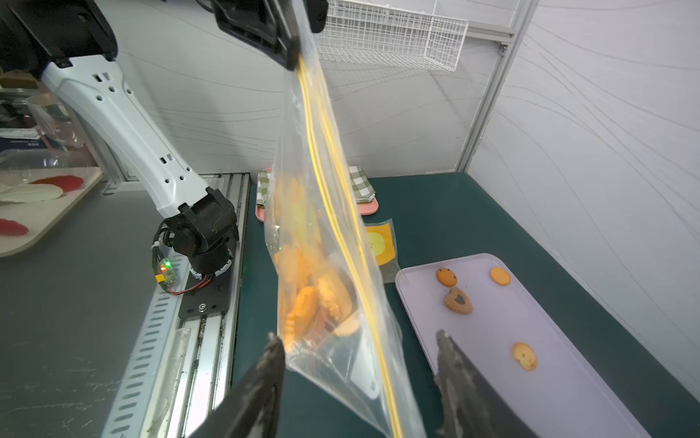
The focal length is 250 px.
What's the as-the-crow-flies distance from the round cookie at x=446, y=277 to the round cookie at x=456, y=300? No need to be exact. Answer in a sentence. The estimated distance from the round cookie at x=456, y=300 to the round cookie at x=446, y=277 is 5 cm.
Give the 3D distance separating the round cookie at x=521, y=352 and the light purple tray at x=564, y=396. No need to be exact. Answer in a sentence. The light purple tray at x=564, y=396 lies at a distance from the round cookie at x=521, y=352 of about 7 cm.
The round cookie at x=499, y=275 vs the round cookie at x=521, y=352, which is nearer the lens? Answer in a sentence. The round cookie at x=499, y=275 and the round cookie at x=521, y=352 differ in depth, and the closer of them is the round cookie at x=521, y=352.
